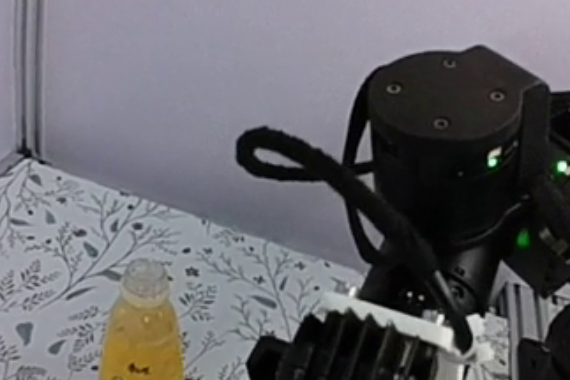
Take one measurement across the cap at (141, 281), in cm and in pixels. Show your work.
True size ≈ 2.8 cm
Opposite edges: (122, 281), (166, 281)
Size in pixels = 166 - 122 = 44 px
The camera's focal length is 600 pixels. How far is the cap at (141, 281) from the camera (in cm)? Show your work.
Depth = focal length · true size / size in pixels = 600 · 2.8 / 44 = 38.2 cm
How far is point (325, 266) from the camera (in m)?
0.755
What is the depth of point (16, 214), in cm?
69.8
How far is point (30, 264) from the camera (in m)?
0.634
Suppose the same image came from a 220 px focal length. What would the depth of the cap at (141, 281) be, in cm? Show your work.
Depth = focal length · true size / size in pixels = 220 · 2.8 / 44 = 14.0 cm
